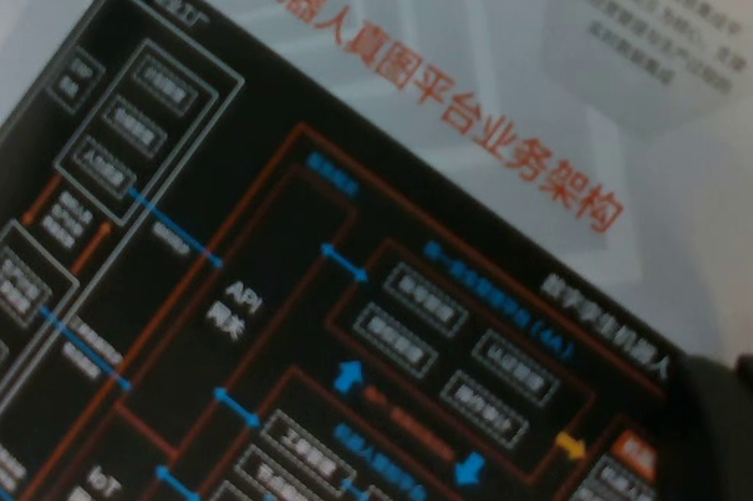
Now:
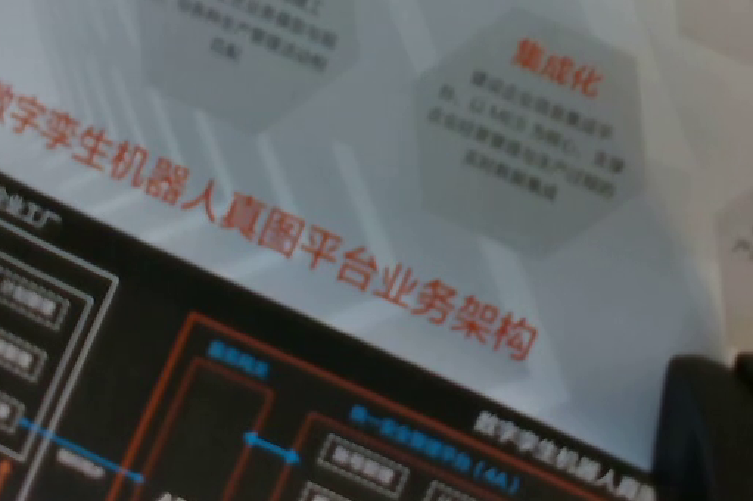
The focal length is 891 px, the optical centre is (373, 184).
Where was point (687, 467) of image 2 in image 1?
on the gripper
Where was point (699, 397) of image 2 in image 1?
on the gripper
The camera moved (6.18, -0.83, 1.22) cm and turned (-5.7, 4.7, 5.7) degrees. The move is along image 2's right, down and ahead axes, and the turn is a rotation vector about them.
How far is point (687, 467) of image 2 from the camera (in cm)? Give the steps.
Same point in image 1: it moves with the camera, so can't triangulate
Depth by eye ≈ 10.4 cm
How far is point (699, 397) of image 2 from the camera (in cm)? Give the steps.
Same point in image 1: it moves with the camera, so can't triangulate
Depth by eye ≈ 10.2 cm
